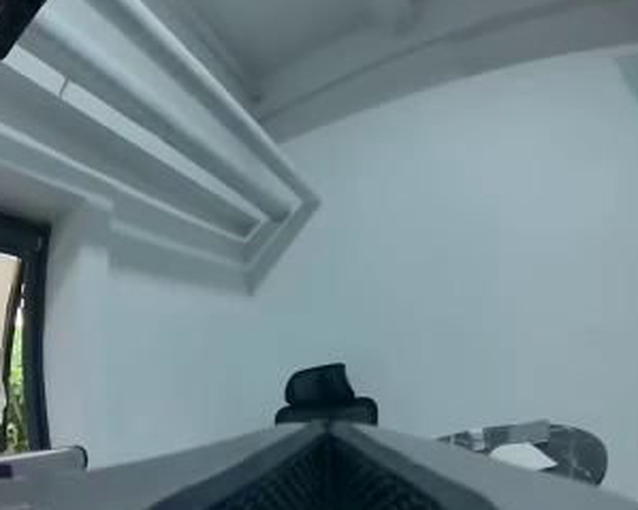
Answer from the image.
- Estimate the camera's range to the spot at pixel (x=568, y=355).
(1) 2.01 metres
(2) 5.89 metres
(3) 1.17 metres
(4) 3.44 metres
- (3) 1.17 metres
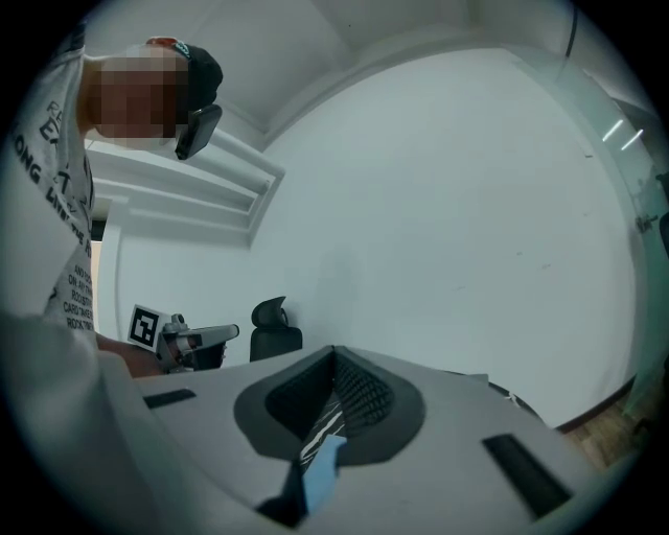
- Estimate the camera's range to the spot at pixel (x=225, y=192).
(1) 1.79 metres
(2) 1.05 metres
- (2) 1.05 metres
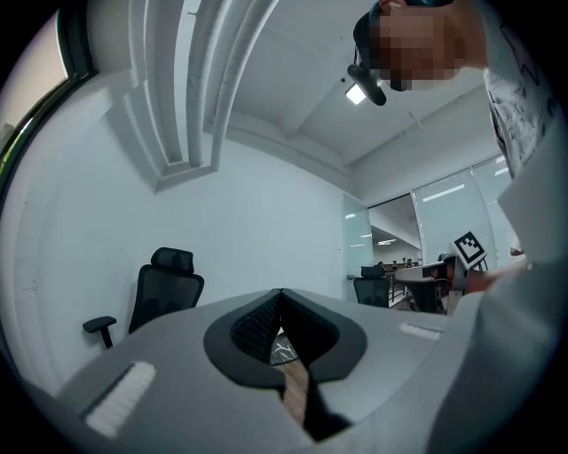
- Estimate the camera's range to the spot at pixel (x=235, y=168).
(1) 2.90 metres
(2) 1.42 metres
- (2) 1.42 metres
